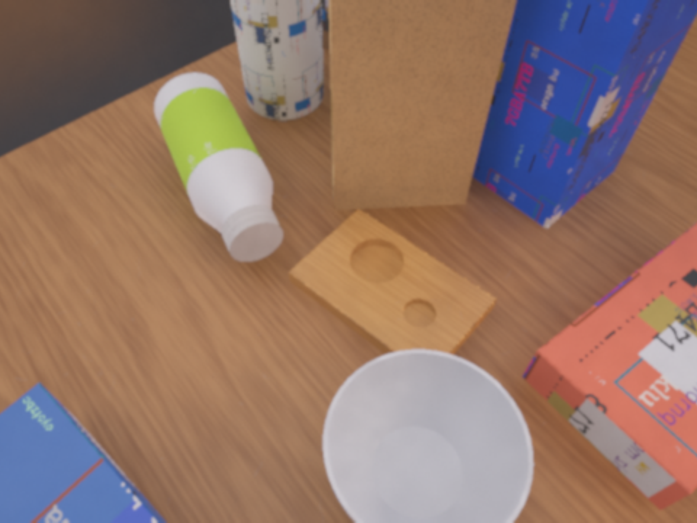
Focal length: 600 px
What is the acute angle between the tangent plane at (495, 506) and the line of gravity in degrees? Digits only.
27

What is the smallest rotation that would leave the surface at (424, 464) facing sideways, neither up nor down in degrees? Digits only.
90

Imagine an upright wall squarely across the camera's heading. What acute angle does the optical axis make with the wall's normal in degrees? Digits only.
55

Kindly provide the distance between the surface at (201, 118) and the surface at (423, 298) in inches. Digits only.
6

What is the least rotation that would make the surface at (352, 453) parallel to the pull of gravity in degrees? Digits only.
36

